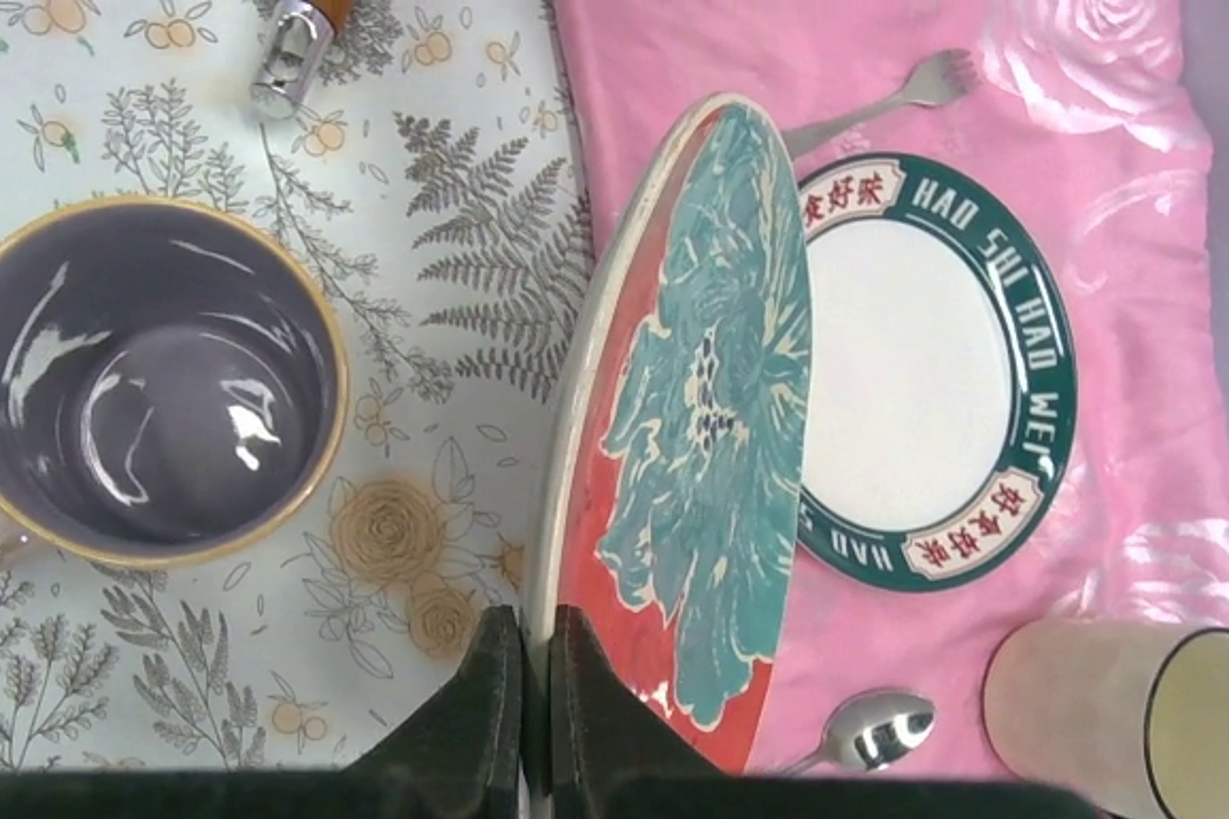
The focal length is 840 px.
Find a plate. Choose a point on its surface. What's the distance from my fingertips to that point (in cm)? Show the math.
Where the fingertips would meet: at (541, 627), depth ≈ 14.9 cm
Plate: at (943, 398), depth ≈ 40.0 cm
Forward = object depth - fingertip depth = 40.0 - 14.9 = 25.1 cm
Right of the fingertips ≈ 19.1 cm
Down from the fingertips ≈ -7.7 cm
Distance = sqrt(forward^2 + right^2 + down^2) = sqrt(25.1^2 + 19.1^2 + (-7.7)^2) = 32.5 cm
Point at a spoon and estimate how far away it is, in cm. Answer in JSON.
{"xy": [877, 724], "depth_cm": 37.3}
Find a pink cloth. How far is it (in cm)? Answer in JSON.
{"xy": [1081, 128], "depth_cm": 42.9}
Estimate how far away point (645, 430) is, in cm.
20.6
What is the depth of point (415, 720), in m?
0.093
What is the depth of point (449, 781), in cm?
7.5
